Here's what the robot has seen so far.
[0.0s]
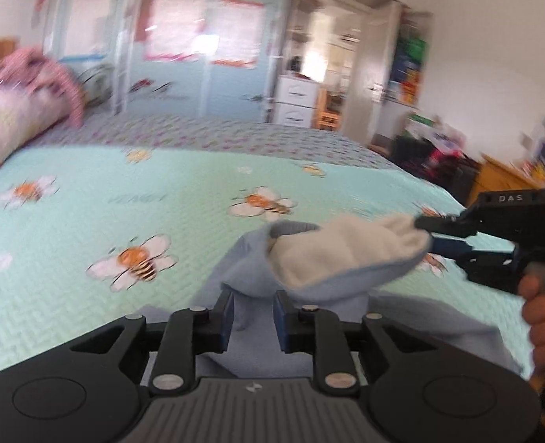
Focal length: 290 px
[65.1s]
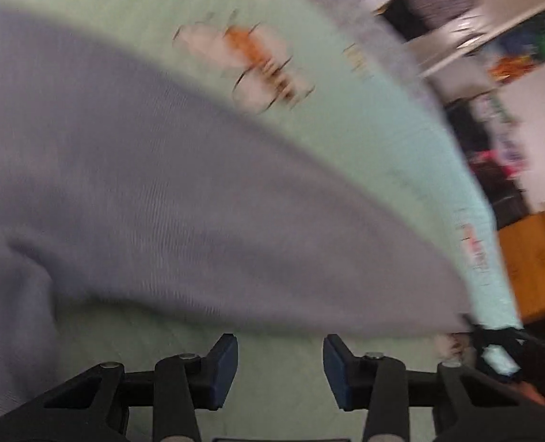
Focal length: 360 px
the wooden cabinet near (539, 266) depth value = 3.6 ft.
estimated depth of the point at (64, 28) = 0.6 ft.
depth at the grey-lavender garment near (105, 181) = 0.5 ft.
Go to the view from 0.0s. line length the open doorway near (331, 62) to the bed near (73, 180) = 10.3 ft.
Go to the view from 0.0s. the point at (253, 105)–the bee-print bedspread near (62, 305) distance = 7.8 ft.
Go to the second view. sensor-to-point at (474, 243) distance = 2.1 ft.
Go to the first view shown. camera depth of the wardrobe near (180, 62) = 6.6 ft.
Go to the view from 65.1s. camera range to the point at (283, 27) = 1.5 ft.
